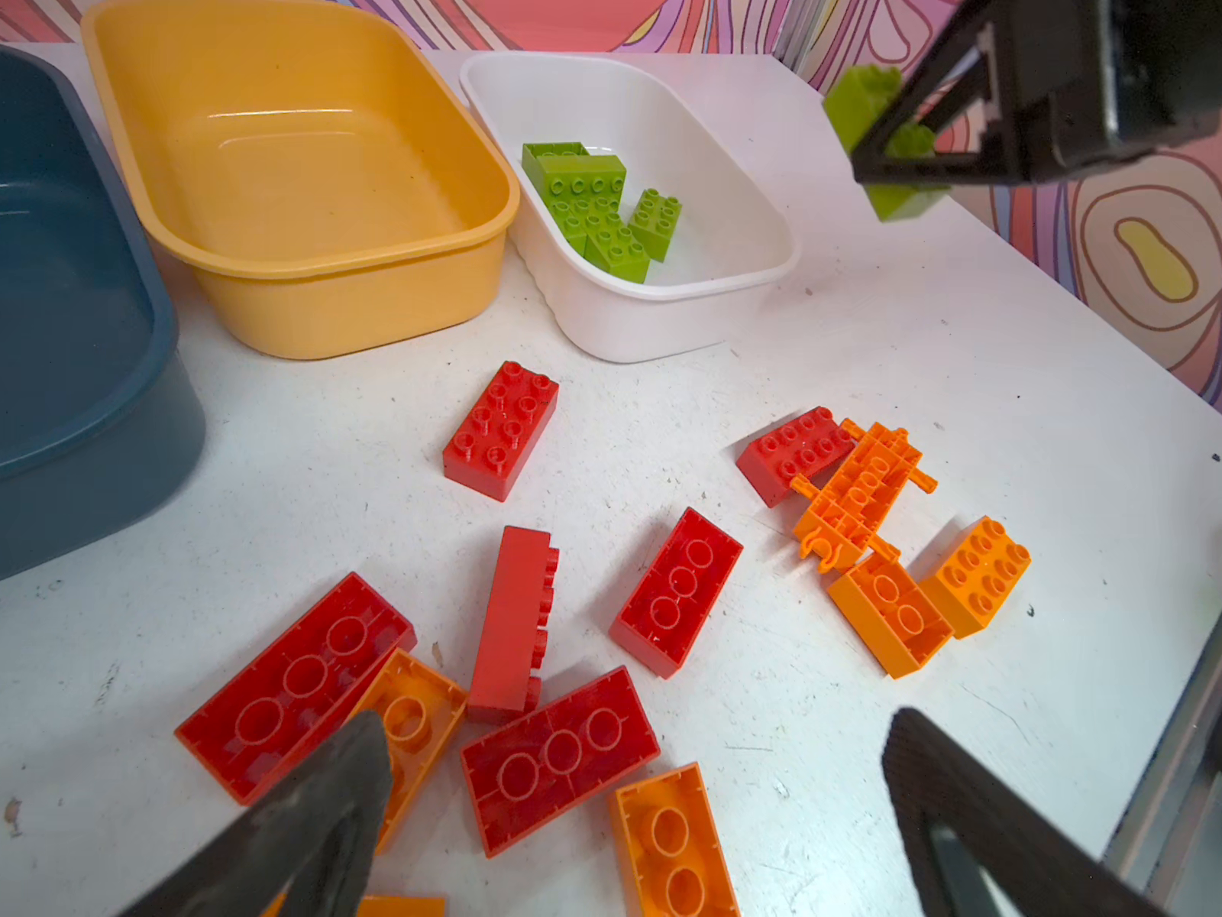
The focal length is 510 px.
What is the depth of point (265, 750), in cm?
16.1
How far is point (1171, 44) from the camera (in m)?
0.145
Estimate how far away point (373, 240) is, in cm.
31.8
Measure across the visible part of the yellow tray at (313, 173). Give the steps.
Actual size ≈ 17.3 cm
Edge pixels: (135, 206), (463, 107)
Size in the image = √((463 - 135)² + (206 - 107)²) = 343 px
